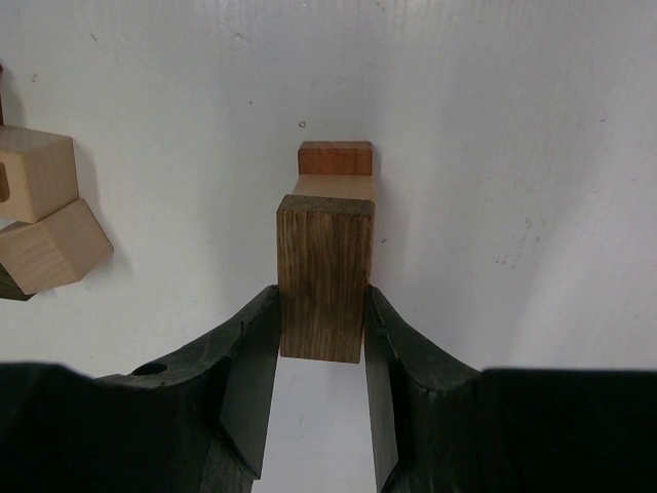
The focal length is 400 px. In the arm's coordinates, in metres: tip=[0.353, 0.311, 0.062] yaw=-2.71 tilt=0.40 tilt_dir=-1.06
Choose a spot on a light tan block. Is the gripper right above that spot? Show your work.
Light tan block: pixel (48, 254)
Where the gripper would land: (322, 294)
Offset right in the image ≈ -0.118 m
Offset up in the image ≈ 0.004 m
Image right, in the arm's axes = (cos(yaw), sin(yaw)) = (cos(-2.71), sin(-2.71)) = (-0.908, -0.418)
Image up, in the arm's axes = (-sin(yaw), cos(yaw)) = (0.418, -0.908)
Move = offset right × image right + offset up × image up = -0.118 × (-0.908, -0.418) + 0.004 × (0.418, -0.908) = (0.109, 0.046) m
Goal = tip + move = (0.353, 0.311) + (0.109, 0.046) = (0.462, 0.357) m
Length of the move = √(0.109² + 0.046²) = 0.118 m
Lined up (within 0.02 m)? 0.118 ≥ 0.02, so no
